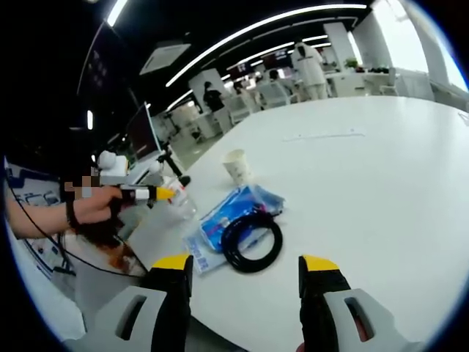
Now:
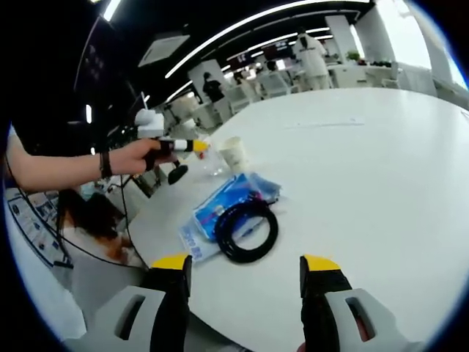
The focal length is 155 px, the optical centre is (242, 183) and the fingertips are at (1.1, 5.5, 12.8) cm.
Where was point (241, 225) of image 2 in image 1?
[246, 236]
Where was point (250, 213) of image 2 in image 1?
[254, 225]
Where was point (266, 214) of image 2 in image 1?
[270, 225]
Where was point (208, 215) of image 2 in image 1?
[213, 226]
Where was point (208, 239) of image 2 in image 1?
[214, 250]
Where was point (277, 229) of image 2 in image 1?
[281, 239]
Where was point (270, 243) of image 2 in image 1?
[274, 254]
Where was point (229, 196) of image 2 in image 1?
[234, 208]
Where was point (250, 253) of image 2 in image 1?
[256, 263]
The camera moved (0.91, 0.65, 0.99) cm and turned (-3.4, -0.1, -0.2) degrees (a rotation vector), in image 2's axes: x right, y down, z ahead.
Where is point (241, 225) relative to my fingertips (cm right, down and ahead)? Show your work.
Same point in image 1: (246, 236)
Lens distortion: small
Without the rotation = (246, 236) rotated by (3.4, 0.1, 0.2) degrees = (246, 226)
Parallax in x = 246 - 241 = 5 px, too small to triangulate
Estimated depth ≈ 26.5 cm
Right of the camera ≈ -0.1 cm
Down from the camera ≈ 7.4 cm
From the fingertips = (right, down, depth) - fingertips = (-0.1, 7.4, 26.5) - (1.1, 5.5, 12.8) = (-1.2, 1.9, 13.7) cm
If I closed now, would that point be between the fingertips? no
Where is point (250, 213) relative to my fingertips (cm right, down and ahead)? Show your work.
Same point in image 1: (254, 225)
Lens distortion: small
Without the rotation = (254, 225) rotated by (3.4, 0.1, 0.2) degrees = (254, 215)
Parallax in x = 254 - 250 = 4 px, too small to triangulate
Estimated depth ≈ 27.4 cm
Right of the camera ≈ 1.5 cm
Down from the camera ≈ 5.5 cm
From the fingertips = (right, down, depth) - fingertips = (1.5, 5.5, 27.4) - (1.1, 5.5, 12.8) = (0.4, 0.0, 14.6) cm
If I closed now, would that point be between the fingertips? no
